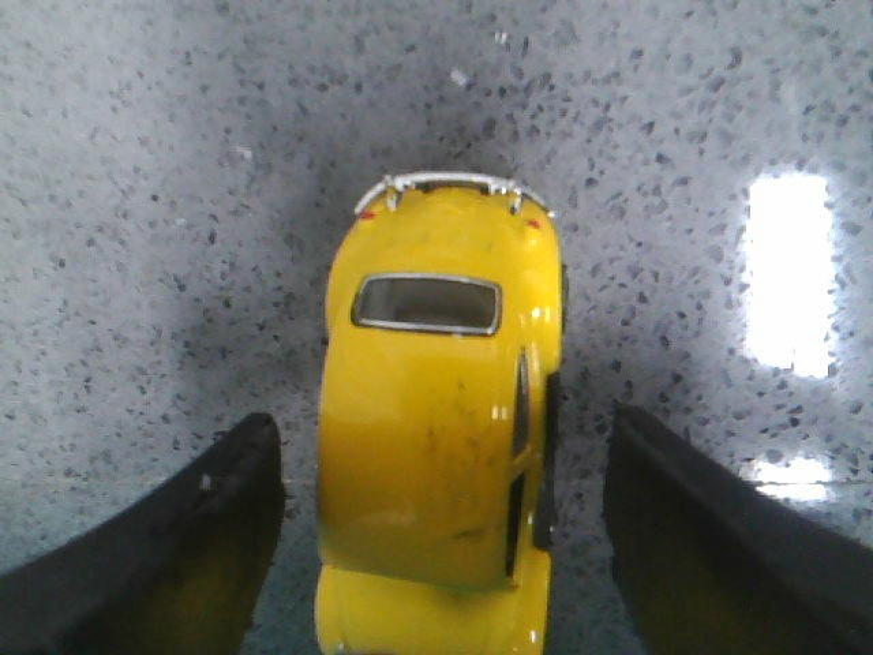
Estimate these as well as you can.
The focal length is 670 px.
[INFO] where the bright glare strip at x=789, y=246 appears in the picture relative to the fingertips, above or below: above
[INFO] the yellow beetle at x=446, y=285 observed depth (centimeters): 10.5
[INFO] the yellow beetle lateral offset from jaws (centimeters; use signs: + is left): -0.2
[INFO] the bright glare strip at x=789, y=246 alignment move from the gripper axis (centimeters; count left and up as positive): (-6.5, 3.8)
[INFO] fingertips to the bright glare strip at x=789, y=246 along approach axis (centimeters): 2.1
